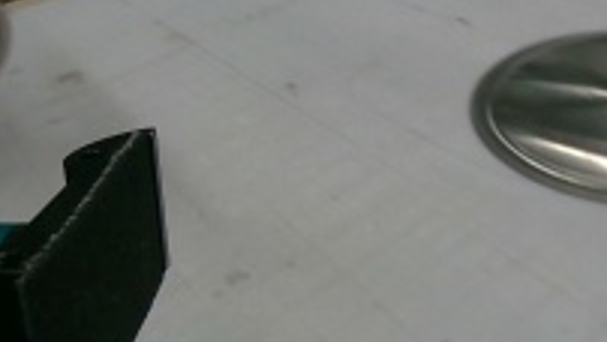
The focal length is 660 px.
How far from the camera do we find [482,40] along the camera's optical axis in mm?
374

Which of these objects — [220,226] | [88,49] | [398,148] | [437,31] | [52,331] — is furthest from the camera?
[88,49]

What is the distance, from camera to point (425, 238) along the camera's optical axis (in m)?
0.25

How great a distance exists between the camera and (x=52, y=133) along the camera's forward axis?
37.3 centimetres

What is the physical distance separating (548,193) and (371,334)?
97mm

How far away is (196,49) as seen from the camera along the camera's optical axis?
0.43m

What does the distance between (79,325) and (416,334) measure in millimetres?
158

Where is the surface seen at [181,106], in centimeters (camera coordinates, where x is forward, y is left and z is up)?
(37.2, 6.8, 3.7)

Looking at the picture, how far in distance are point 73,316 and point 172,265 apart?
7.71 inches

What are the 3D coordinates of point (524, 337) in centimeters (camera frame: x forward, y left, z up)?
(20.8, -7.1, -5.3)

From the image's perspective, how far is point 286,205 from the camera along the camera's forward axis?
284 millimetres

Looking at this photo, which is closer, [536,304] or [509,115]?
[536,304]

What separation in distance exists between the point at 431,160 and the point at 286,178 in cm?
6.6

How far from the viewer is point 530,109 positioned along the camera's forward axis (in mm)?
298

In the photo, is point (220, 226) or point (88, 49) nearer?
point (220, 226)

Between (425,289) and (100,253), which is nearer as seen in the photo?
(100,253)

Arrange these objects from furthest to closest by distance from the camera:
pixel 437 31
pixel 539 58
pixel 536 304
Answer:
pixel 437 31, pixel 539 58, pixel 536 304

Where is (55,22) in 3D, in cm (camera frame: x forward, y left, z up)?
(52.1, 19.5, 11.8)

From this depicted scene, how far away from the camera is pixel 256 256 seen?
0.859 ft

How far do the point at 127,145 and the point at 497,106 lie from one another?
246 millimetres

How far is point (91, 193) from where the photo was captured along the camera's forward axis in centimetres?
8.0

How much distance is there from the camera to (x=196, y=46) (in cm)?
43.9

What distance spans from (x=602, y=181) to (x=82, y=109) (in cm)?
28.7
